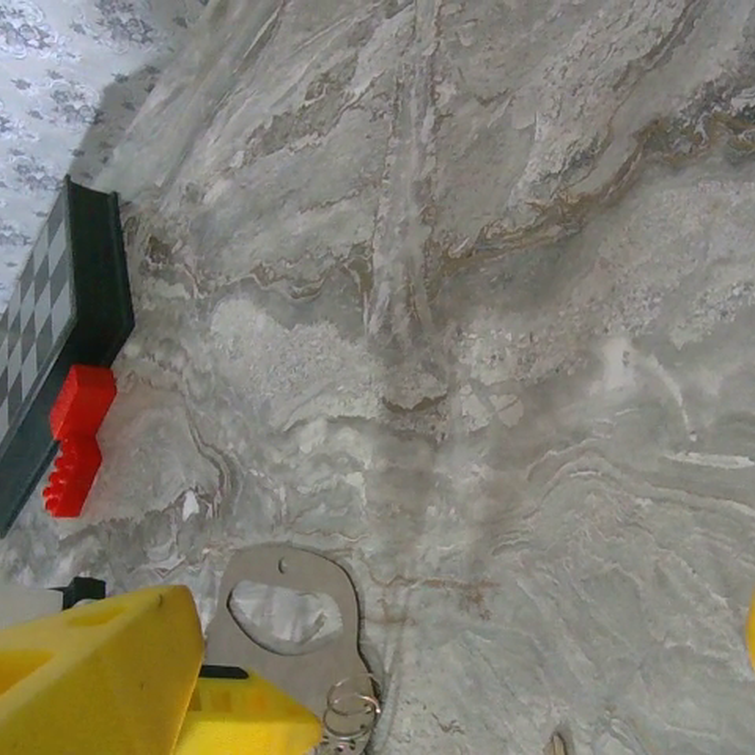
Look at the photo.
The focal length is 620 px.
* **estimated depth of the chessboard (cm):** 49.1
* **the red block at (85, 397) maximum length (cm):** 6.2
